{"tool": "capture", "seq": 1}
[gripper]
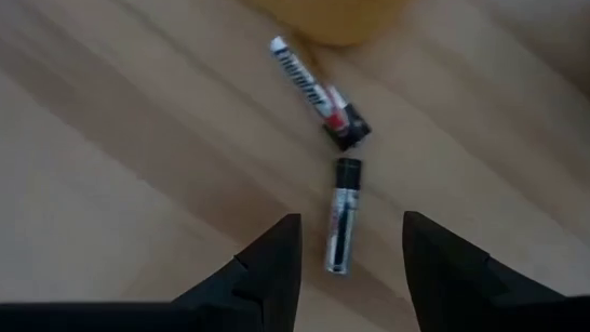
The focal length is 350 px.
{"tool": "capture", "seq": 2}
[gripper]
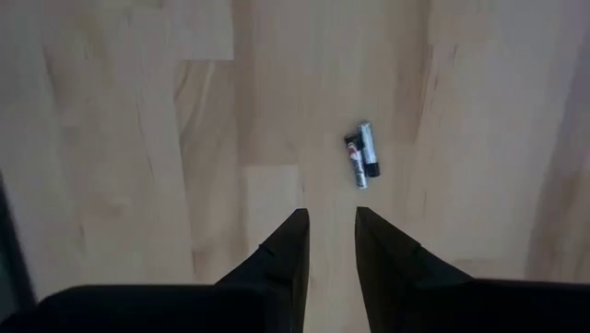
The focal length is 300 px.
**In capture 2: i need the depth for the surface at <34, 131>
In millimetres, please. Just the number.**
232

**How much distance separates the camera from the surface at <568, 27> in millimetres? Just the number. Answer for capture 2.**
210

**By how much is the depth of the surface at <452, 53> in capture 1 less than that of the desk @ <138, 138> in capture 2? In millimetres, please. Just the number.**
93

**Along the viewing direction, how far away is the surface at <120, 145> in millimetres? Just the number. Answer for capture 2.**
235

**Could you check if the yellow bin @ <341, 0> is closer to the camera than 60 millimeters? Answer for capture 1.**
no

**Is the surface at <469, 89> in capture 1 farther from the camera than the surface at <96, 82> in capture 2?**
no

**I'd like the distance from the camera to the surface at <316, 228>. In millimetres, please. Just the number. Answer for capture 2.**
256

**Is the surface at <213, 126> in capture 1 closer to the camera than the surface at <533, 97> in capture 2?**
yes

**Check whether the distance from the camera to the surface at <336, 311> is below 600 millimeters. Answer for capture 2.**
yes

